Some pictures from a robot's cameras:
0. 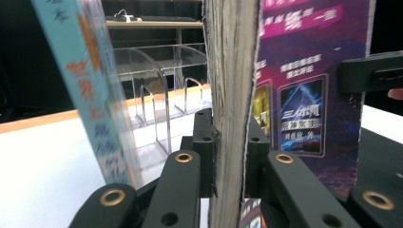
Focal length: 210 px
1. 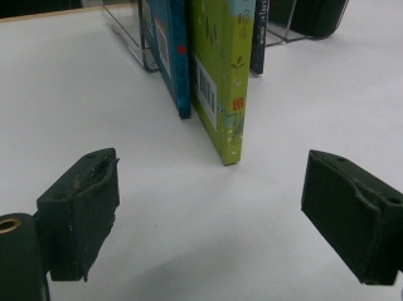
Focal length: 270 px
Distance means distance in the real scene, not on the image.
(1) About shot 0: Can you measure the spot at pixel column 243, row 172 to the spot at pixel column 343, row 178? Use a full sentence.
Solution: The distance of the spot at pixel column 243, row 172 from the spot at pixel column 343, row 178 is about 13.6 centimetres.
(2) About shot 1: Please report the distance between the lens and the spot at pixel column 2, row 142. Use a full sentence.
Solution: The depth of the spot at pixel column 2, row 142 is 20.4 centimetres.
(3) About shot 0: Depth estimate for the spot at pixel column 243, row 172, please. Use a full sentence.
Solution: Seen from the camera, the spot at pixel column 243, row 172 lies at a depth of 7.9 centimetres.
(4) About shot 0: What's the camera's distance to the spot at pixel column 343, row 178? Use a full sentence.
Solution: Judging by eye, the spot at pixel column 343, row 178 is 16.6 centimetres from the camera.
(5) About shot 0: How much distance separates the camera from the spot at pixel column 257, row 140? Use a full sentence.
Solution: From where the picture was taken, the spot at pixel column 257, row 140 is about 8.1 centimetres away.
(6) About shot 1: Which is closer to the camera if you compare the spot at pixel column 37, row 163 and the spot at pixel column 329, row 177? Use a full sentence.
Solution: Between the spot at pixel column 37, row 163 and the spot at pixel column 329, row 177, the one closer to the camera is the spot at pixel column 329, row 177.
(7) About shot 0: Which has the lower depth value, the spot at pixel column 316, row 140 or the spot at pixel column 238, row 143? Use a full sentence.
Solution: Between the spot at pixel column 316, row 140 and the spot at pixel column 238, row 143, the one that comes first in depth is the spot at pixel column 238, row 143.
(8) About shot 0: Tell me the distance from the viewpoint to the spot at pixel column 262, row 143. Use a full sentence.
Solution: The spot at pixel column 262, row 143 sits 7.8 centimetres from the camera.
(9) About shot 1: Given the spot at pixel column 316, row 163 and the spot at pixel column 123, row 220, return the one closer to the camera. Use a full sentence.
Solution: Measured from the camera, the closer of the spot at pixel column 316, row 163 and the spot at pixel column 123, row 220 is the spot at pixel column 316, row 163.
